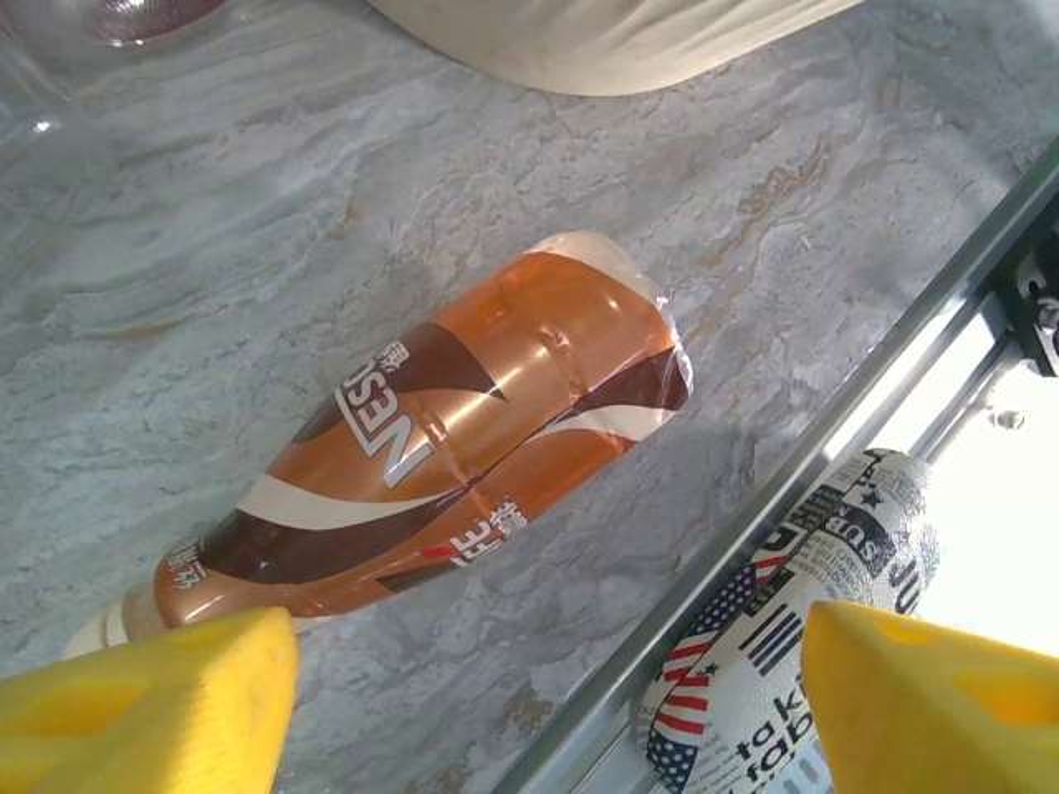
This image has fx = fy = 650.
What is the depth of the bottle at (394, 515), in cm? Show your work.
Real size: about 4.7 cm
Edge pixels: (317, 411), (438, 574)
Apparent size = sqrt((438 - 317)^2 + (574 - 411)^2) = 203 px
Depth = focal length * real size / apparent size = 650 * 4.7 / 203 = 15.0 cm
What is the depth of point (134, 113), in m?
0.162
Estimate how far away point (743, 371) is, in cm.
24.8
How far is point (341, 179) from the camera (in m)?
0.183
